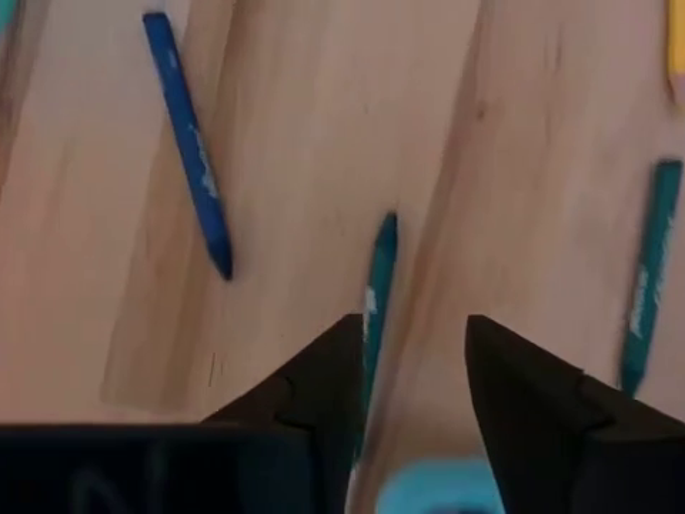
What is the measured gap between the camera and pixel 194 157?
155mm

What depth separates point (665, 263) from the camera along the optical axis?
160 mm

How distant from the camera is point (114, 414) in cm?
16.5

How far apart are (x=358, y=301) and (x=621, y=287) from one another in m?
0.096

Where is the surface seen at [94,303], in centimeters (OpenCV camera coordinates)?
(-8.3, 1.6, 16.3)

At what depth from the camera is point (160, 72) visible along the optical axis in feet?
0.506

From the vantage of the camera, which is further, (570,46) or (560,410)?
(570,46)

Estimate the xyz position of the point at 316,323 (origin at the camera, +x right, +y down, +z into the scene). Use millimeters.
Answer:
(-9, 23, 163)

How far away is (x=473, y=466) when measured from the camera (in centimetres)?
15.0

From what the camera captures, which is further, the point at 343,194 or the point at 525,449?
the point at 343,194

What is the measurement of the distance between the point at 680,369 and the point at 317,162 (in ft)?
0.507

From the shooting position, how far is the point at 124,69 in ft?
0.519

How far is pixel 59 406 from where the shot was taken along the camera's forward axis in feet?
0.542

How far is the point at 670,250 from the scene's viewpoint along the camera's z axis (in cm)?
16.0

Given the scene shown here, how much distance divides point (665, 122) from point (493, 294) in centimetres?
8.9

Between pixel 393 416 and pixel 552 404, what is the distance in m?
0.108

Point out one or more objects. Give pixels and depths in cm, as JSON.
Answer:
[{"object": "blue crayon", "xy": [190, 142], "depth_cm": 15.4}, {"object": "teal crayon", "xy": [378, 306], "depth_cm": 15.9}]
